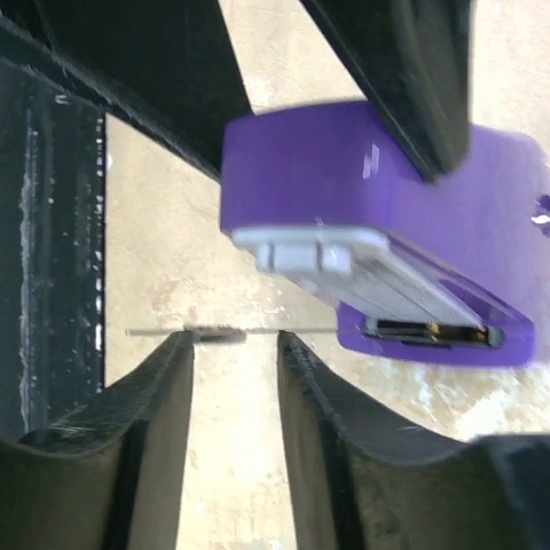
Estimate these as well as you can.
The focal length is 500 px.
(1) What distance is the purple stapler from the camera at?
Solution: It's about 10.9 centimeters away.
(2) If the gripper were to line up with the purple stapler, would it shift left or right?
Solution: Right, I think.
